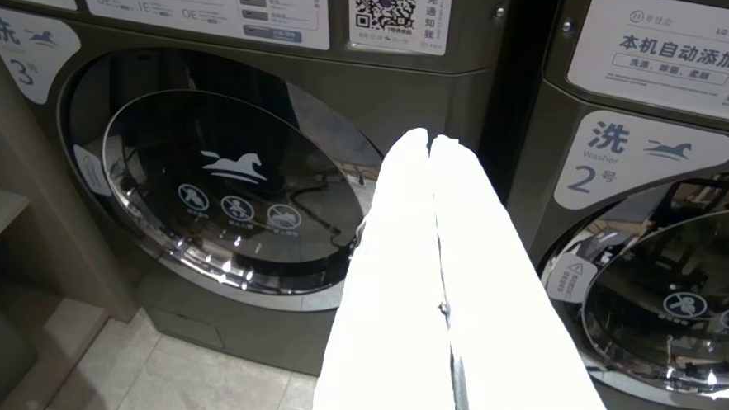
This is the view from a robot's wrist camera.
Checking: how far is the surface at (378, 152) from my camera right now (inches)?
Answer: 26.3 in
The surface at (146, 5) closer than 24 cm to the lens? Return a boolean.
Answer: false
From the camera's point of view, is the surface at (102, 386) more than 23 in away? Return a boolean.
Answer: true
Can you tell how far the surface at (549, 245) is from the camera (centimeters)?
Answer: 70.4 cm
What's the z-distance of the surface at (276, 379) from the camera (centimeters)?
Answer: 123.8 cm
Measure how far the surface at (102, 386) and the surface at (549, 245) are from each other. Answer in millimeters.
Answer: 1044 mm
